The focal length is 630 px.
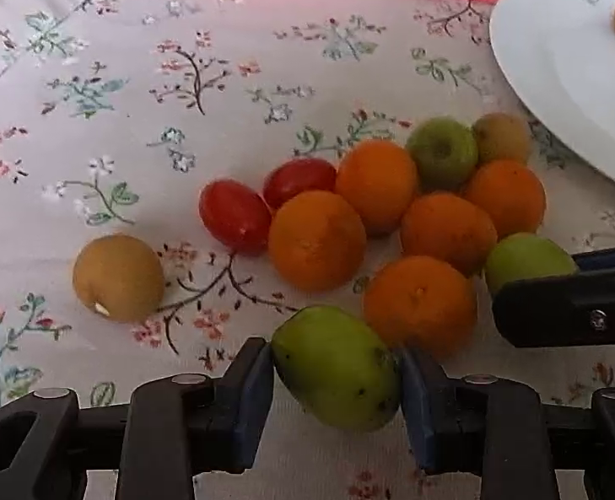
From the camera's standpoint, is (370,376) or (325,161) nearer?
(370,376)

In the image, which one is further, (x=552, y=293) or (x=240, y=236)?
(x=240, y=236)

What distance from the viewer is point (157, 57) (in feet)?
0.929

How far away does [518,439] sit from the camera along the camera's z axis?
0.270 feet

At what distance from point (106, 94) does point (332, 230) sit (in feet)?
0.443

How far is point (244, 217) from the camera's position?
0.208m

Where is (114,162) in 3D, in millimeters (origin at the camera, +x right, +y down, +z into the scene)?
(-76, -33, 238)

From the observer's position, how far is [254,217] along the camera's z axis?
0.684 feet

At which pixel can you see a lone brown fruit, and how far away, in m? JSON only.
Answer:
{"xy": [117, 276], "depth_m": 0.184}

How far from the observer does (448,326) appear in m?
0.178

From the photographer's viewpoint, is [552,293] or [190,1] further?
[190,1]

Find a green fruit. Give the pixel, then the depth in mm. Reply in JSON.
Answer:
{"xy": [337, 377], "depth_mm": 141}

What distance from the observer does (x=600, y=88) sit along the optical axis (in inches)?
11.14

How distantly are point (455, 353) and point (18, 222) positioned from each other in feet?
0.529

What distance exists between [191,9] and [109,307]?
19.3cm

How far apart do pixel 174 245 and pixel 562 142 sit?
15.7 centimetres

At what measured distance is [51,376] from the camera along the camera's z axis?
18.3cm

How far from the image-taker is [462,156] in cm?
21.5

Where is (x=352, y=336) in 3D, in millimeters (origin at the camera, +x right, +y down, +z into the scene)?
(10, 20, 145)
